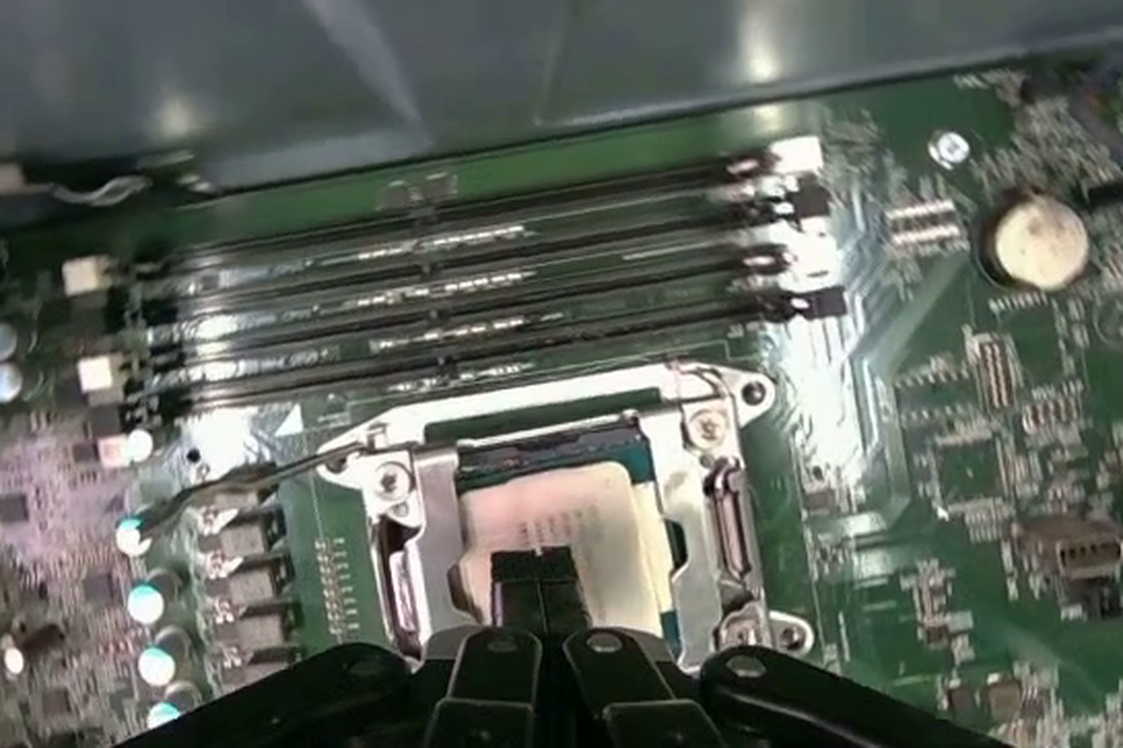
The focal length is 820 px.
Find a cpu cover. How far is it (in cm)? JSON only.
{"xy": [415, 549], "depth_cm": 17.4}
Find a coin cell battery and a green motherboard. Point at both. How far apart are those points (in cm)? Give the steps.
Coin cell battery: at (1035, 238), depth: about 17.5 cm
Green motherboard: at (905, 444), depth: about 18.2 cm
Difference in the image plane: about 5.2 cm
Depth difference = 18.2 - 17.5 = 0.7 cm
Total distance = sqrt(difference in the image plane^2 + depth difference^2) = sqrt(5.2^2 + 0.7^2) = 5.2 cm
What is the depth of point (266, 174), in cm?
17.8
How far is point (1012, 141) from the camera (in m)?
0.182
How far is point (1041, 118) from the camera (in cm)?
18.1
